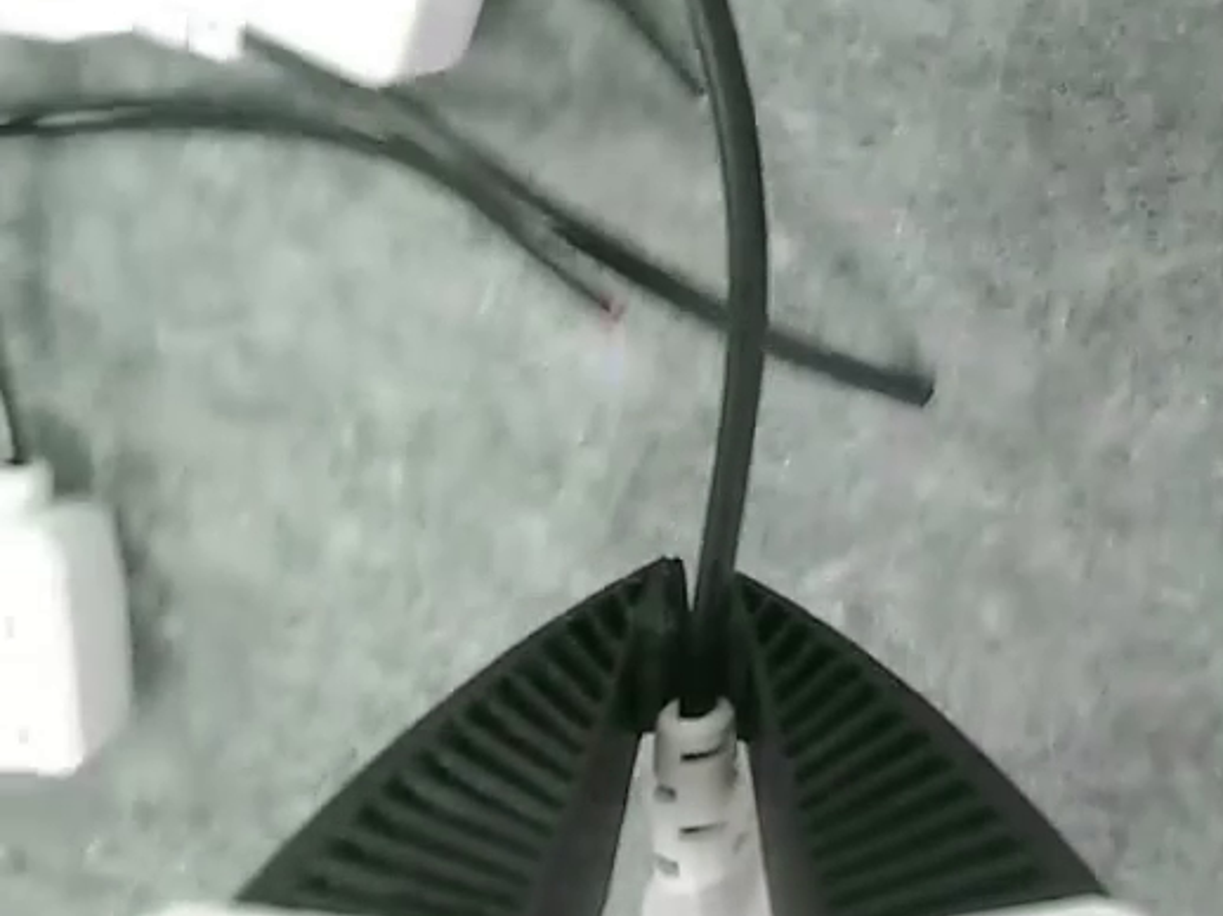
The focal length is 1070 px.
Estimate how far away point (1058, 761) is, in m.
0.23
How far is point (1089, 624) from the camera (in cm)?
21.4
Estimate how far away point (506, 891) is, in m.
0.08
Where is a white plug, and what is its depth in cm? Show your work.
Pixel: (64, 629)
Endpoints: (66, 501), (66, 773)
Size in pixels = 773 - 501 = 272 px
Real size ≈ 5.2 cm
Distance from the camera = focal length × real size / size in pixels = 1070 × 5.2 / 272 = 20.5 cm
